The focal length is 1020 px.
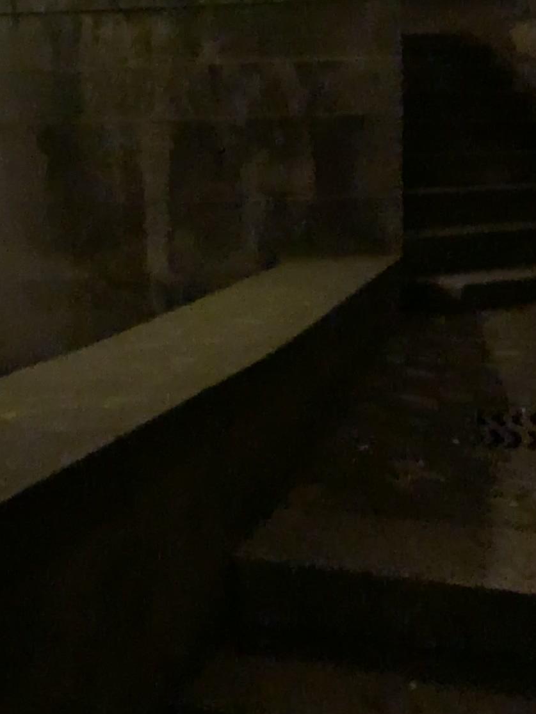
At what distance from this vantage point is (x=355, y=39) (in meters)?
4.45

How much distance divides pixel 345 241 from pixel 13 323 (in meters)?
1.60

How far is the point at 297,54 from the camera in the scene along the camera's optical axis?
4470 mm

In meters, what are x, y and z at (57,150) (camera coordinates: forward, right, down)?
(4.67, -0.95, -0.94)

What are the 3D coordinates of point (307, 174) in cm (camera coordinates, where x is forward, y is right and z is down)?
(456, 17, -81)

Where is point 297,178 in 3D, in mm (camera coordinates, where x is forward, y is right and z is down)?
(4564, 131, -794)

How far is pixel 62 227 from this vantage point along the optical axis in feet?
15.5

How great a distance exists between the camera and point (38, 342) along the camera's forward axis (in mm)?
4863

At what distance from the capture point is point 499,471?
2.53 meters

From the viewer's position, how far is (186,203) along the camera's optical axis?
466cm

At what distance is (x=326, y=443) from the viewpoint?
9.17ft

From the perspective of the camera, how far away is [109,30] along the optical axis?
14.9 ft

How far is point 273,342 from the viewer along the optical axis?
246 cm
